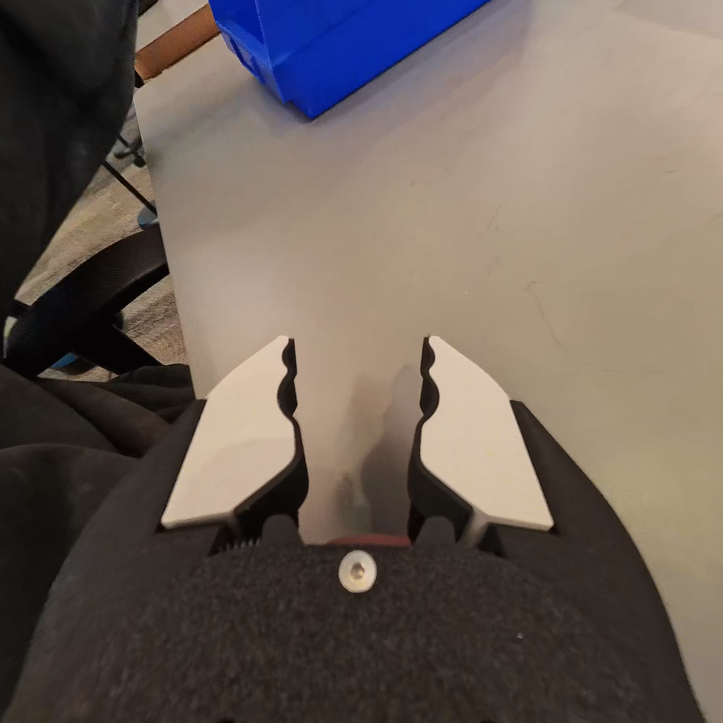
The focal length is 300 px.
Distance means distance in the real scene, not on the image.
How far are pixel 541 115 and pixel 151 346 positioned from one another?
1.510 metres

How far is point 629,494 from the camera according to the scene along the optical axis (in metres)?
0.122

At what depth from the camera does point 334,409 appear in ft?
0.570

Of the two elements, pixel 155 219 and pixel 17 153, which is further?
pixel 155 219

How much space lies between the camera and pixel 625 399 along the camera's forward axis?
135mm

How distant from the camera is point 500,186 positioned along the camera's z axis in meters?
0.204

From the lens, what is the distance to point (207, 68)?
0.444 meters

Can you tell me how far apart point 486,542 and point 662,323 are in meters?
0.152

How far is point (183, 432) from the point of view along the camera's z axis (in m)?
0.079

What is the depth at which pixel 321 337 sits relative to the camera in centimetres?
19.6

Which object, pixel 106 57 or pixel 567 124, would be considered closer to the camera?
pixel 567 124

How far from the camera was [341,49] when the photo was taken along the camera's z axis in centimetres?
26.8

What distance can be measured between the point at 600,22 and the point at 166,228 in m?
0.412

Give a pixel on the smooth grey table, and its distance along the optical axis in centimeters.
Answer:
(391,215), 22.2 centimeters

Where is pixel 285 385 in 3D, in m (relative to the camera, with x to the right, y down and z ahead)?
(-0.024, 0.008, 0.097)

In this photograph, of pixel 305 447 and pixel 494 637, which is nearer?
pixel 494 637

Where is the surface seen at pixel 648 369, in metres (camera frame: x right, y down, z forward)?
(0.130, 0.004, 0.137)

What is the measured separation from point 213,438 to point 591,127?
287mm
